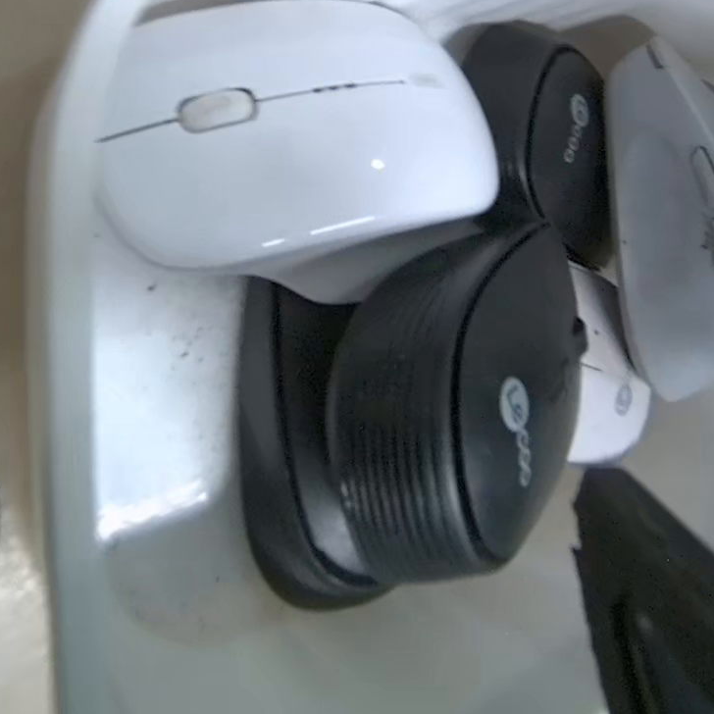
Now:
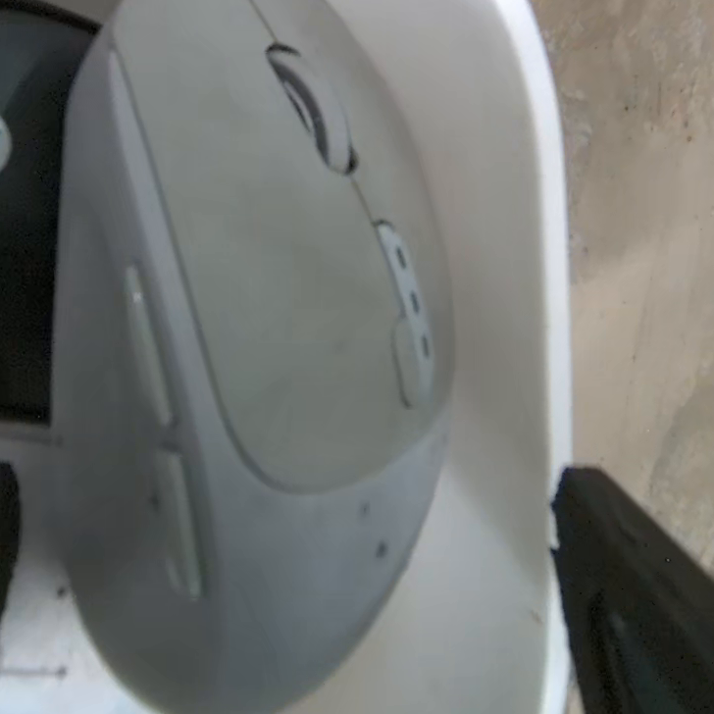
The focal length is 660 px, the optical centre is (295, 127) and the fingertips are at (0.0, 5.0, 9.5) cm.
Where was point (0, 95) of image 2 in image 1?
[583, 89]
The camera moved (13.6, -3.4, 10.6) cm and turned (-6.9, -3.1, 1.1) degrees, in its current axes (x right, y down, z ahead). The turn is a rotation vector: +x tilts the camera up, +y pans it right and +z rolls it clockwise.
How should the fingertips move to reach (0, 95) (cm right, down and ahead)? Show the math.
In image 1: (583, 89)
Lens distortion: small
Corrected for the turn = (583, 89) rotated by (6.9, 3.1, -1.1) degrees = (630, 0)
Disparity in x = 630 - 0 = 630 px
Pixels from centre = 630 - 295 = 335 px
Depth = (focal length * move right - pixels from centre * move ahead) / disparity = (660 * 13.6 - 335 * 10.6) / 630 = (8976 - 3551) / 630 = 5425 / 630 = 8.6 cm
Right of the camera = (x - centre x) * depth / focal length = (0 - 295) * 8.6 / 660 = -3.8 cm
Down from the camera = (y - centre y) * depth / focal length = (95 - 127) * 8.6 / 660 = -0.4 cm
From the fingertips = (right, down, depth) - fingertips = (-3.8, -0.4, 8.6) - (0.0, 5.0, 9.5) = (-3.8, -5.4, -0.9) cm
Between the fingers? no
